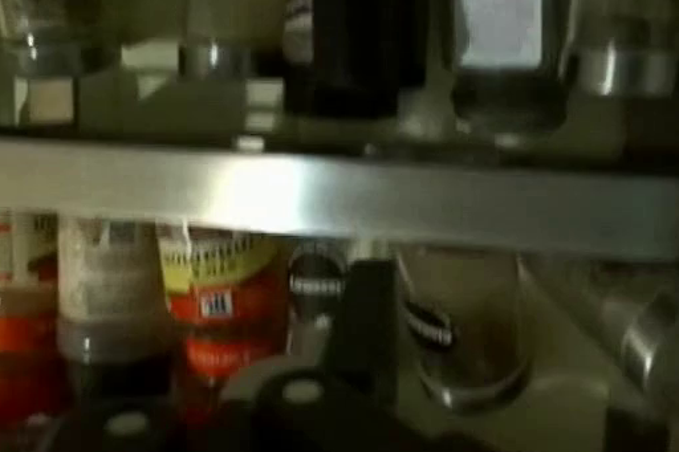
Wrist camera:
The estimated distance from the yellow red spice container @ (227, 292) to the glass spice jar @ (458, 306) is 3.5 in.
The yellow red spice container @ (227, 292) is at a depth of 14.0 in.
